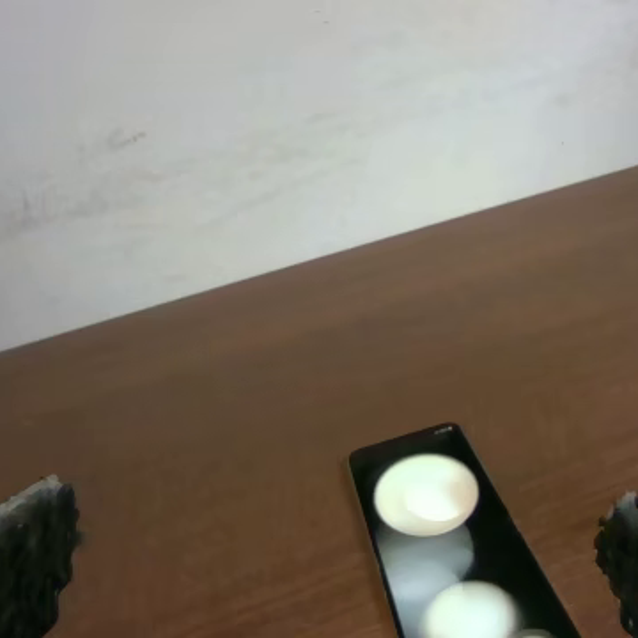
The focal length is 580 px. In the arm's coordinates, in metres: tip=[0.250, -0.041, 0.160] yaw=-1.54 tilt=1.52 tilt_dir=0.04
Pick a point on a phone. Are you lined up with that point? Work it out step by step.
Phone: pixel (440, 567)
Spot straight below the gripper: below the image
Gap right in the image ≈ 0.007 m
Gap up in the image ≈ 0.118 m
Image right, in the arm's axes = (cos(yaw), sin(yaw)) = (cos(-1.54), sin(-1.54)) = (0.031, -1.000)
Image up, in the arm's axes = (-sin(yaw), cos(yaw)) = (1.000, 0.031)
Move = gap right * image right + gap up * image up = 0.007 * (0.031, -1.000) + 0.118 * (1.000, 0.031) = (0.118, -0.003) m
New position = tip + move = (0.250, -0.041) + (0.118, -0.003) = (0.368, -0.044) m
Distance to move = sqrt(0.118^2 + (-0.003)^2) = 0.118 m
Lined up (within 0.02 m)? 0.118 >= 0.02, so no
